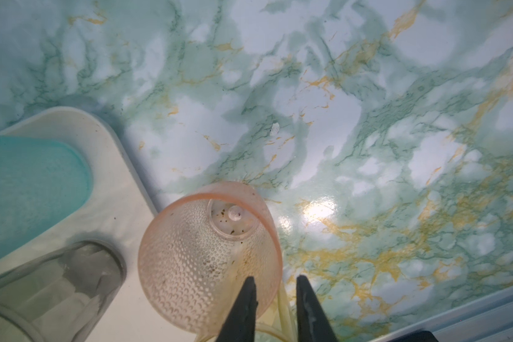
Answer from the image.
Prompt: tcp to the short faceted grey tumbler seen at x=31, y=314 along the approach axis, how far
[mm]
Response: 8 mm

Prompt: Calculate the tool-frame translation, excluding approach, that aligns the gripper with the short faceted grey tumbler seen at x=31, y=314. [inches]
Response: left: 5.4 in; down: 1.3 in

